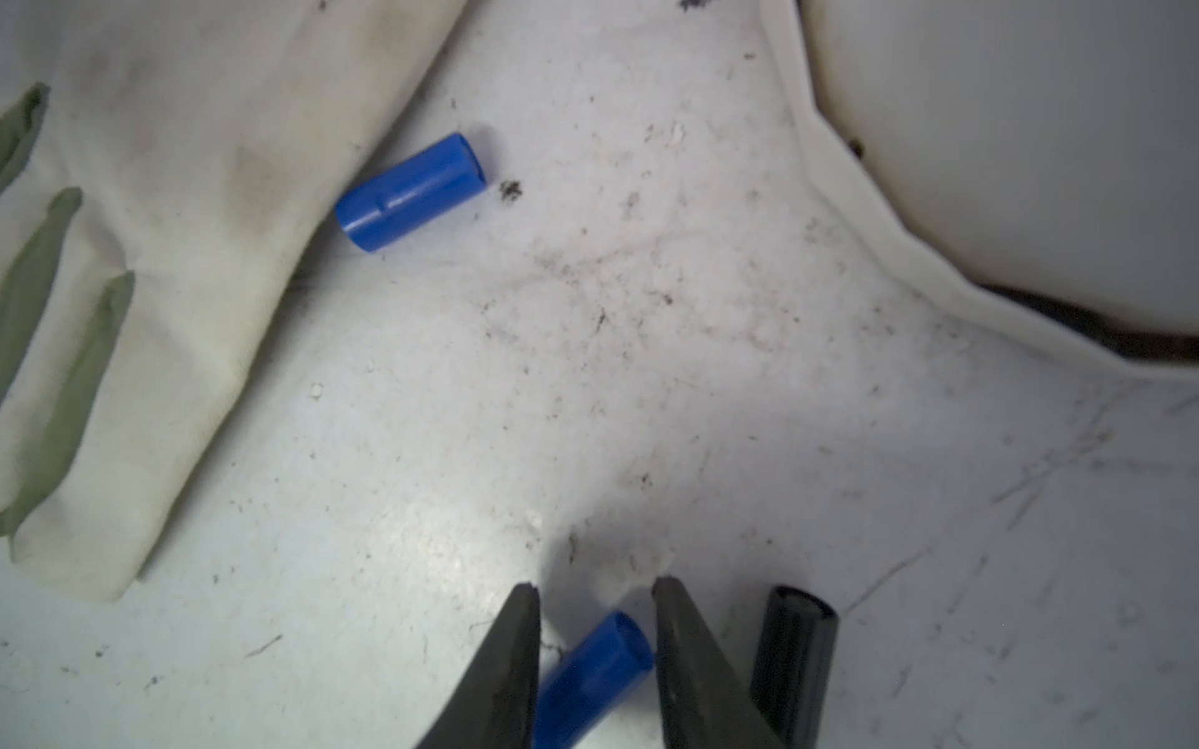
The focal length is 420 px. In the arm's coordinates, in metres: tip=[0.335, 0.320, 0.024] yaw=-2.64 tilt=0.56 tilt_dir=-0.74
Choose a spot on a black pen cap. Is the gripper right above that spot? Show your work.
Black pen cap: pixel (794, 656)
Spot straight below the gripper: (591, 591)
Offset right in the image ≈ 0.042 m
Offset up in the image ≈ -0.004 m
Image right, in the arm's axes = (cos(yaw), sin(yaw)) = (cos(-2.64), sin(-2.64)) = (-0.877, -0.481)
Image up, in the arm's axes = (-sin(yaw), cos(yaw)) = (0.481, -0.877)
Move = offset right × image right + offset up × image up = 0.042 × (-0.877, -0.481) + (-0.004) × (0.481, -0.877) = (-0.039, -0.017) m
Target = tip + move = (0.335, 0.320) + (-0.039, -0.017) = (0.296, 0.303) m
Distance to move = √((-0.039)² + (-0.017)²) = 0.043 m
Lined up (within 0.02 m)? 0.043 ≥ 0.02, so no
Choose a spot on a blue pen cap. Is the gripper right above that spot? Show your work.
Blue pen cap: pixel (594, 675)
Spot straight below the gripper: (591, 591)
Offset right in the image ≈ 0.003 m
Offset up in the image ≈ -0.012 m
Image right, in the arm's axes = (cos(yaw), sin(yaw)) = (cos(-2.64), sin(-2.64)) = (-0.877, -0.481)
Image up, in the arm's axes = (-sin(yaw), cos(yaw)) = (0.481, -0.877)
Move = offset right × image right + offset up × image up = 0.003 × (-0.877, -0.481) + (-0.012) × (0.481, -0.877) = (-0.008, 0.009) m
Target = tip + move = (0.335, 0.320) + (-0.008, 0.009) = (0.327, 0.329) m
Distance to move = √((-0.008)² + 0.009²) = 0.012 m
Lined up (within 0.02 m)? 0.012 < 0.02, so yes
